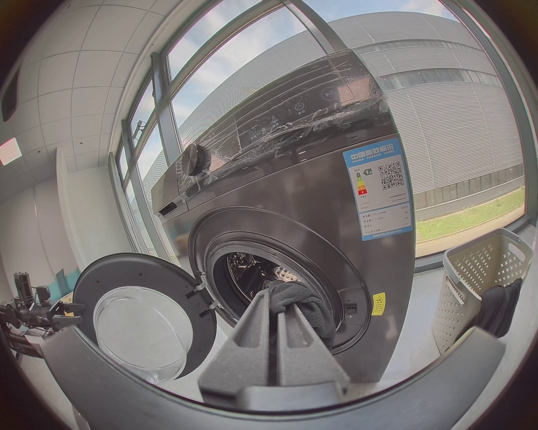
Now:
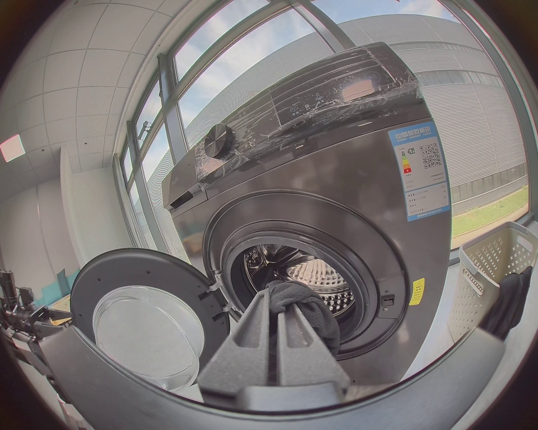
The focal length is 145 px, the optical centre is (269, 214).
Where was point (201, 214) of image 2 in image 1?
[185, 222]
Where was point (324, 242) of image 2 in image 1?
[287, 254]
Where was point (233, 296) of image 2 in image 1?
[218, 294]
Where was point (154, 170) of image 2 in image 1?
[149, 169]
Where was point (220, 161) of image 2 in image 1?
[195, 178]
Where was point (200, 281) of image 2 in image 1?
[187, 282]
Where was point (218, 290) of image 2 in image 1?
[204, 289]
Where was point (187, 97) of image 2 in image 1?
[181, 95]
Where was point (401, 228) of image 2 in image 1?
[357, 246]
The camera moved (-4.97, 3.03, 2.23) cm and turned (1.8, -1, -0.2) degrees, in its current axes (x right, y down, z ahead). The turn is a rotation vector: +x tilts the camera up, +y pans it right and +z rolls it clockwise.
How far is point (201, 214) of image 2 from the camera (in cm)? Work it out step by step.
Match in image 1: (185, 222)
Lens distortion: too large to triangulate
Depth by eye ≈ 31.0 cm
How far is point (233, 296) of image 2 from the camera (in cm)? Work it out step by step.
Match in image 1: (218, 294)
Lens distortion: too large to triangulate
Depth by eye ≈ 35.9 cm
